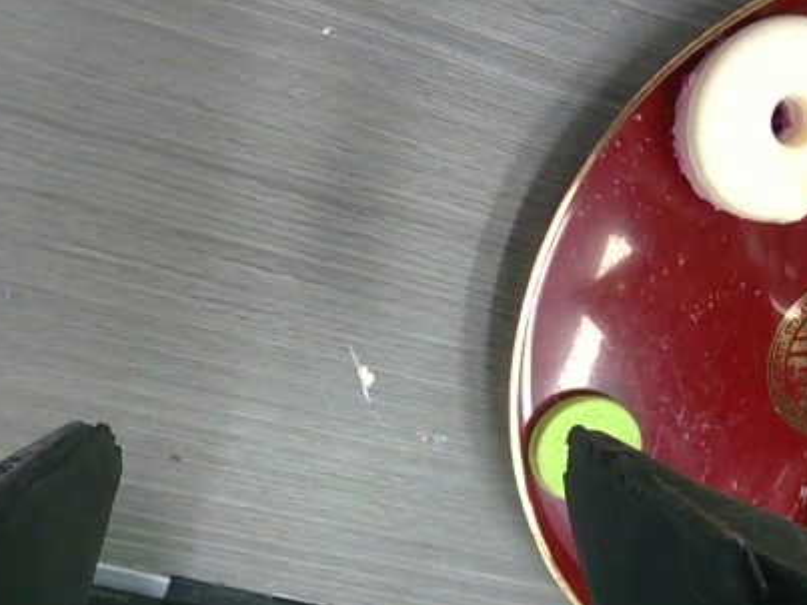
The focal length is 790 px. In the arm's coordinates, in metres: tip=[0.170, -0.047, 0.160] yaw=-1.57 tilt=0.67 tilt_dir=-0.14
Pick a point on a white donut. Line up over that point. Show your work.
White donut: pixel (803, 67)
Spot straight below the gripper: (295, 314)
Error right in the picture: about 0.169 m
Error up in the picture: about 0.088 m
Picture right, in the arm's axes = (cos(yaw), sin(yaw)) = (cos(-1.57), sin(-1.57)) = (0.001, -1.000)
Picture up, in the arm's axes = (-sin(yaw), cos(yaw)) = (1.000, 0.001)
Move = error right * picture right + error up * picture up = 0.169 * (0.001, -1.000) + 0.088 * (1.000, 0.001) = (0.088, -0.169) m
New position = tip + move = (0.170, -0.047) + (0.088, -0.169) = (0.258, -0.216) m
Distance to move = sqrt(0.088^2 + (-0.169)^2) = 0.191 m
Lined up to begin with (within 0.02 m)? 0.191 >= 0.02, so no
